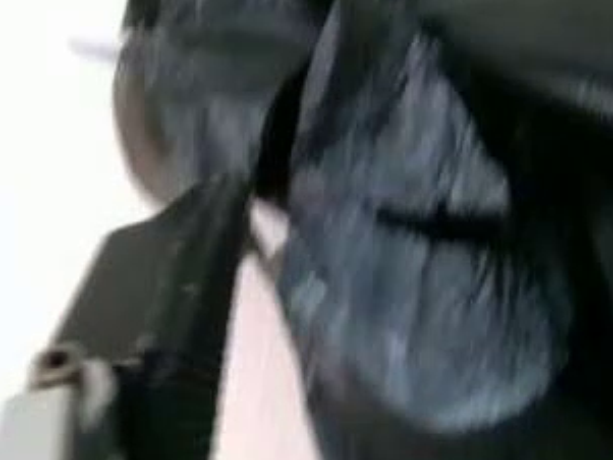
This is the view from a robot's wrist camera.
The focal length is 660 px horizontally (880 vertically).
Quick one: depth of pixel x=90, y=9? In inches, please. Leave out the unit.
8.1

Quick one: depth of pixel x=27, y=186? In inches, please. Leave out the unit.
9.7

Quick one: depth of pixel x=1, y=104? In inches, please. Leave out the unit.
9.2

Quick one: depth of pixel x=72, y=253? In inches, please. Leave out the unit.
10.0

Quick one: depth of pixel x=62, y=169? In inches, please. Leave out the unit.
9.3

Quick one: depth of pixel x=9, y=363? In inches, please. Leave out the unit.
11.4

